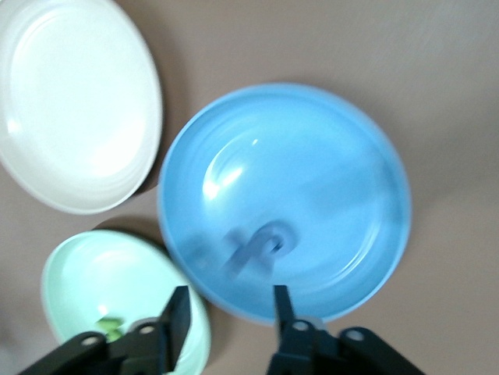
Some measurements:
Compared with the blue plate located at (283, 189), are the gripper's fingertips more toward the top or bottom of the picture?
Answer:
The gripper's fingertips are closer to the bottom edge than the blue plate located at (283, 189).
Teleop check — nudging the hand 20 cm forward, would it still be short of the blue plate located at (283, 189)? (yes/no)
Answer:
no
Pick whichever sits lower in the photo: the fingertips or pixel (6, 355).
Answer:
Pixel (6, 355) is lower in the photo.
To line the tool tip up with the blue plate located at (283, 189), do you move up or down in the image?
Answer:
To point right at the blue plate located at (283, 189), the image-frame shift for the gripper is up.
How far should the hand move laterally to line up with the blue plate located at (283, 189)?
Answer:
Laterally, the blue plate located at (283, 189) lies away from the gripper tips by 3.8 cm to the right.
